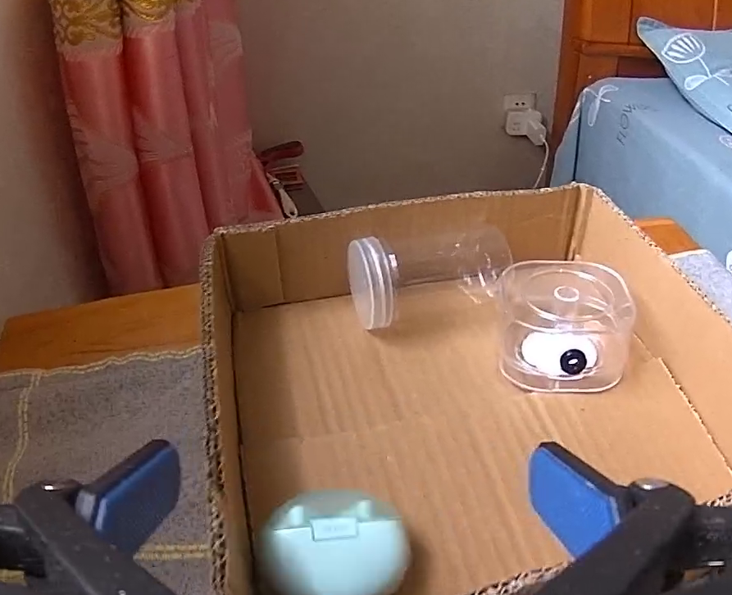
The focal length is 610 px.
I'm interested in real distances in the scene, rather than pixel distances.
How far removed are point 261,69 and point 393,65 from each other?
0.289 meters

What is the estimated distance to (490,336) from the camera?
14.22 inches

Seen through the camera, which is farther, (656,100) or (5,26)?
(656,100)

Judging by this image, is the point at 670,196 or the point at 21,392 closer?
the point at 21,392

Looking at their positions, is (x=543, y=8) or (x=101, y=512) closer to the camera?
(x=101, y=512)

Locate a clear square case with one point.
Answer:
(568, 337)

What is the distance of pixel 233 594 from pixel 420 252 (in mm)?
251

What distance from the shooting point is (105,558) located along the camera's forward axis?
7.3 centimetres

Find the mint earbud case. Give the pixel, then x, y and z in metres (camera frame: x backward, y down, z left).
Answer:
[334, 550], at (-0.221, 0.097, 0.012)

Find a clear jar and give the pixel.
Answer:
[429,271]

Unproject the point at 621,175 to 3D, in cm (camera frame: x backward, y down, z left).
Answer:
(-109.0, -23.5, -49.2)

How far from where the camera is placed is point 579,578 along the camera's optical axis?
68 millimetres

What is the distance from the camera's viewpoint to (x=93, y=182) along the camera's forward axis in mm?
590

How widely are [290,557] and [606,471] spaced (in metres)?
0.158

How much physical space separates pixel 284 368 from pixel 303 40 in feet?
3.424

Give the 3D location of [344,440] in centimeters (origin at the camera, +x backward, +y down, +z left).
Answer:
(-29.5, 7.0, 1.0)

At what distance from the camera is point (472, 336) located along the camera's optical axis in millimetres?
362

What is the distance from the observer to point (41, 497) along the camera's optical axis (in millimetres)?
89

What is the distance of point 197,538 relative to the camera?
0.864 ft

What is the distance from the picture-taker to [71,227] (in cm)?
60.8
